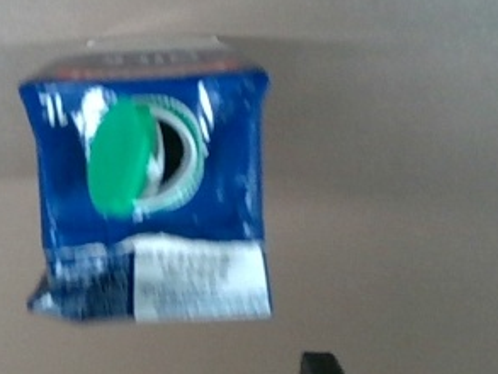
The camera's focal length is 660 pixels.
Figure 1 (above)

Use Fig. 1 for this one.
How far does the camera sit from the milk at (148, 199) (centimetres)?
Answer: about 18.4 centimetres
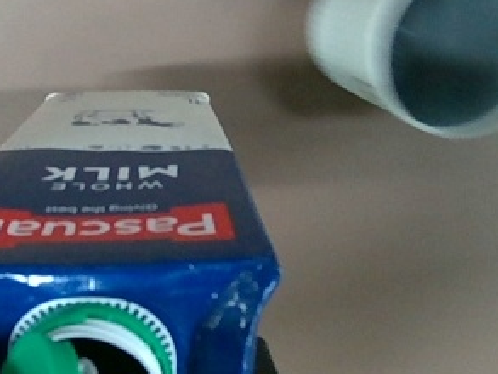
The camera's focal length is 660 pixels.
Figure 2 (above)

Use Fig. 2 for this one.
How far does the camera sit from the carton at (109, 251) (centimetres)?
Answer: about 12.6 centimetres
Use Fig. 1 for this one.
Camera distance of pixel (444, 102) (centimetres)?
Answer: about 39.7 centimetres
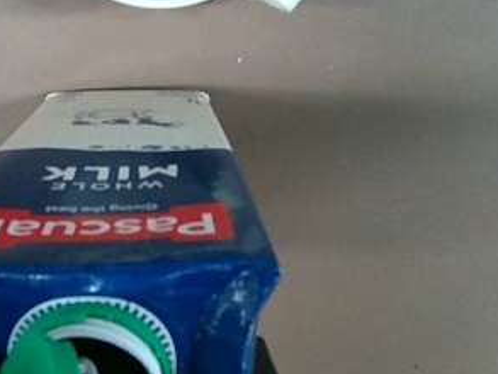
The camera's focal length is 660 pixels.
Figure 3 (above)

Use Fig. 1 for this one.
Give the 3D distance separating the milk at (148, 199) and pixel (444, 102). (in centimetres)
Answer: about 26.1 centimetres
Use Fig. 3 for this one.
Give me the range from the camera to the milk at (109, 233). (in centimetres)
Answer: about 13.2 centimetres
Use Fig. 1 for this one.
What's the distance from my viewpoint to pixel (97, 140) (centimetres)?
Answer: about 17.2 centimetres
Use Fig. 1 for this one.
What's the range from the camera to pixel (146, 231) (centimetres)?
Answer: about 18.4 centimetres
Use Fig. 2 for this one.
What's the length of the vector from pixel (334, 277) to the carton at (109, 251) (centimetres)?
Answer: about 33.2 centimetres
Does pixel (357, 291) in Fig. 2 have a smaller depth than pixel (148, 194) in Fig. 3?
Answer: nope
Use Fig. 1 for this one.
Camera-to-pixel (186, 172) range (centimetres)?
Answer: about 18.6 centimetres
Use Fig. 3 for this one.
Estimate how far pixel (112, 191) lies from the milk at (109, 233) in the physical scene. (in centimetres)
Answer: about 2.7 centimetres
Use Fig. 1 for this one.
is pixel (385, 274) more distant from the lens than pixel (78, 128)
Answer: yep
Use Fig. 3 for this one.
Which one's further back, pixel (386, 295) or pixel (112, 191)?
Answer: pixel (386, 295)
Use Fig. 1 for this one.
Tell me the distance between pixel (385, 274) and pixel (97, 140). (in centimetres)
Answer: about 28.6 centimetres
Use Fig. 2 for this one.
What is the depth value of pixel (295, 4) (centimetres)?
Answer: about 38.1 centimetres
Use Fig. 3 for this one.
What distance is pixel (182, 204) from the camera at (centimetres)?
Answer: about 15.0 centimetres
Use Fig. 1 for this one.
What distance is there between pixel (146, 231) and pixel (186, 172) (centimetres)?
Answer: about 2.0 centimetres
